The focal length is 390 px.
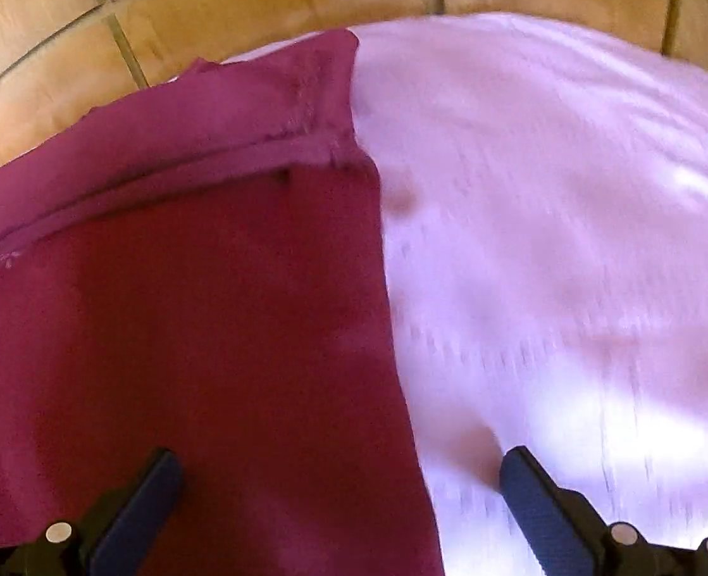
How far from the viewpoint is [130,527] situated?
7.2 centimetres

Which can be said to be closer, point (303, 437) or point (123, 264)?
point (303, 437)

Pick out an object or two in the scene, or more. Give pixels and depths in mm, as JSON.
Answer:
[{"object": "pink sheet", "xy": [623, 236], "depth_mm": 162}, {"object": "garment", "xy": [188, 332], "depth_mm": 153}]

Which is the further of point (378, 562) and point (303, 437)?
point (303, 437)

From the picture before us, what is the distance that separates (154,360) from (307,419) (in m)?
0.072

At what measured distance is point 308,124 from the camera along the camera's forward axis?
21.7 centimetres

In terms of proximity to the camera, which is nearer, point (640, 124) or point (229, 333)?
point (229, 333)

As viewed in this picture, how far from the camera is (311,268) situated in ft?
0.543

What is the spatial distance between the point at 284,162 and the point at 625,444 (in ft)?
0.693

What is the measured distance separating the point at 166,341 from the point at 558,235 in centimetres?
18.1

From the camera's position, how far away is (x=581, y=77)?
10.82 inches

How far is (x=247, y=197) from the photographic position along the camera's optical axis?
0.198 m

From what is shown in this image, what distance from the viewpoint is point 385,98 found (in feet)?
0.823

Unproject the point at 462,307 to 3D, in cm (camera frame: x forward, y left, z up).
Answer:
(14.5, -4.2, -0.7)

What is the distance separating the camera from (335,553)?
0.101 metres

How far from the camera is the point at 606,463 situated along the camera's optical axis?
0.354 ft

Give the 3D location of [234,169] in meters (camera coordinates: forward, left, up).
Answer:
(0.207, 0.067, 0.069)

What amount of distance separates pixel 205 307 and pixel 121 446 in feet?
0.227
